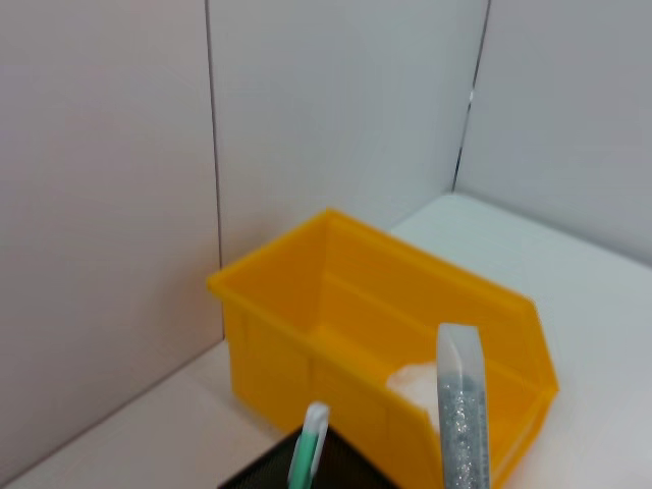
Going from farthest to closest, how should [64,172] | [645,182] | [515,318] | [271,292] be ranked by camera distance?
[645,182]
[271,292]
[515,318]
[64,172]

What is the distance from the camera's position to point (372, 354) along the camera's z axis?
53.6 cm

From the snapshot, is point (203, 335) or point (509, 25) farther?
point (509, 25)

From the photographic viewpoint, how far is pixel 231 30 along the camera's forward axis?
1.386 feet

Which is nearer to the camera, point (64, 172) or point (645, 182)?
point (64, 172)

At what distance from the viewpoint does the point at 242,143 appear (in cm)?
47.5

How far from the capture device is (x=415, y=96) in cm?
64.6

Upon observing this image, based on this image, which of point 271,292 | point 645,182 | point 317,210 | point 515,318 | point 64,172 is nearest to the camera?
point 64,172

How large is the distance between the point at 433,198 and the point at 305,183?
10.80 inches

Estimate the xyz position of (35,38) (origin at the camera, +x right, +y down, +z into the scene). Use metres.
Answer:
(-0.147, -0.108, 0.324)

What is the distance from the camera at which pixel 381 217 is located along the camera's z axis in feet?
2.288

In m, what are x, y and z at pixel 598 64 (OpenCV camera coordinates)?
(0.288, -0.188, 0.645)

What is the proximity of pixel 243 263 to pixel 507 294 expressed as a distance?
18.9 centimetres

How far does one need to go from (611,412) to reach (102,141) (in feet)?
1.445

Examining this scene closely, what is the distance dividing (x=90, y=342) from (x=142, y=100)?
173 mm

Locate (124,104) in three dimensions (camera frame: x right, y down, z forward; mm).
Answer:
(-119, -87, 382)

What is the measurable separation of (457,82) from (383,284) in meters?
0.317

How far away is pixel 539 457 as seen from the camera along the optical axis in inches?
18.53

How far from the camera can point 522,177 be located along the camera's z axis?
75.2cm

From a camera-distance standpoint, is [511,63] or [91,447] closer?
[91,447]

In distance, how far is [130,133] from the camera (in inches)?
15.50

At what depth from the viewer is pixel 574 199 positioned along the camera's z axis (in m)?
0.722

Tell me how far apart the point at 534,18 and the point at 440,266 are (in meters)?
0.355
